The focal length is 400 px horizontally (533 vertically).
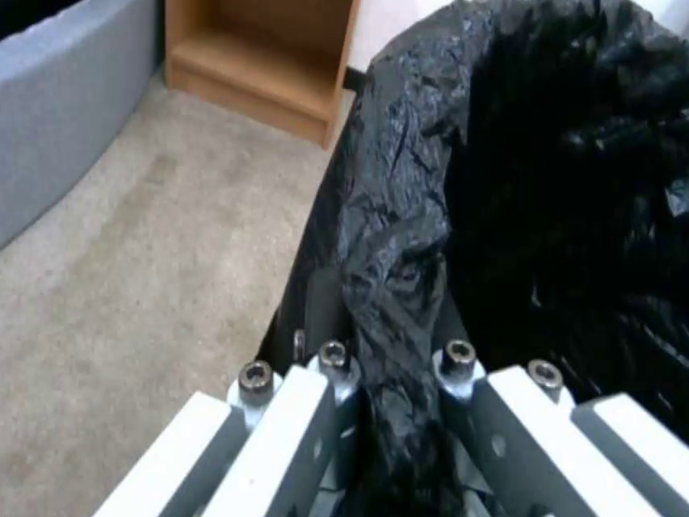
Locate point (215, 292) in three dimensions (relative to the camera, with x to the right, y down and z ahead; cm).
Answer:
(-19.6, 3.9, 59.5)

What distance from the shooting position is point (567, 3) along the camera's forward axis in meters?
0.16

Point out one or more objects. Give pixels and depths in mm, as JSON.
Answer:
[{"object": "bin", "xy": [562, 174], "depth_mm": 209}]

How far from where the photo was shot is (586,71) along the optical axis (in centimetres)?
17.4

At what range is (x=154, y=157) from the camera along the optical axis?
29.26 inches

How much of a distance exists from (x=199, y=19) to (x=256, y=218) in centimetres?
49.8

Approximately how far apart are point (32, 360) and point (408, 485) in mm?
538

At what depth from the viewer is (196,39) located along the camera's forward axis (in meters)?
0.94

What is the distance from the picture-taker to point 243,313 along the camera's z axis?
587mm

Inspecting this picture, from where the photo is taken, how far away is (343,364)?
0.304 feet

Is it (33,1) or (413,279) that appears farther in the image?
(33,1)

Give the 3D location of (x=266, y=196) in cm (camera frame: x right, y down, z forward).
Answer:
(-15.1, -9.1, 77.1)

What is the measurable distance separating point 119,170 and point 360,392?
0.74 m

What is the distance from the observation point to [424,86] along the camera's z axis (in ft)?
0.40

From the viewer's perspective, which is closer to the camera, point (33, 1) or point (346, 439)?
point (346, 439)

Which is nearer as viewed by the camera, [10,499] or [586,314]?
[586,314]

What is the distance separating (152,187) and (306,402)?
709 mm

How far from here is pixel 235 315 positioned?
58.1 cm
